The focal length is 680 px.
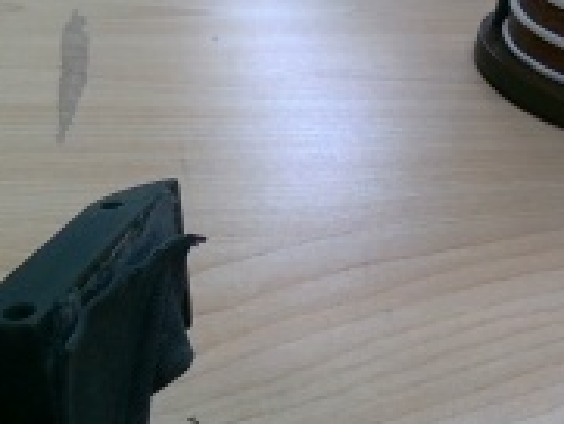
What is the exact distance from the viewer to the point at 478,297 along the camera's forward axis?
17.9cm

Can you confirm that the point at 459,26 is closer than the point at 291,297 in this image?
No

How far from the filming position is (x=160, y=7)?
30.1 cm

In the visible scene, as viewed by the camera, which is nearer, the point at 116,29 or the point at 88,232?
the point at 88,232

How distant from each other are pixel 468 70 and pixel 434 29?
0.039 meters

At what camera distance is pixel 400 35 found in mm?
306

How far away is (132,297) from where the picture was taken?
83mm

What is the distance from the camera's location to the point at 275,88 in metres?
0.257

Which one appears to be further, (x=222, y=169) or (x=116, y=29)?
(x=116, y=29)

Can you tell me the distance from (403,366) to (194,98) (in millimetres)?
130

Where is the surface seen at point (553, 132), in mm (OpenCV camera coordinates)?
(106, -31, 252)

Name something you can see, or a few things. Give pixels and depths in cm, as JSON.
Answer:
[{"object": "grey scuff", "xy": [70, 70], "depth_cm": 25.3}]

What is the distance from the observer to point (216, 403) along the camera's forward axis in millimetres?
150

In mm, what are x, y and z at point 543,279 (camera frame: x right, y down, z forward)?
(76, 19, 187)

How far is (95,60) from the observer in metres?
0.260

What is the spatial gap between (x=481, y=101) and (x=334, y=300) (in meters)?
0.131

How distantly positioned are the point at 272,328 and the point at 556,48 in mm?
165

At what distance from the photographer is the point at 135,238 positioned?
0.286 ft
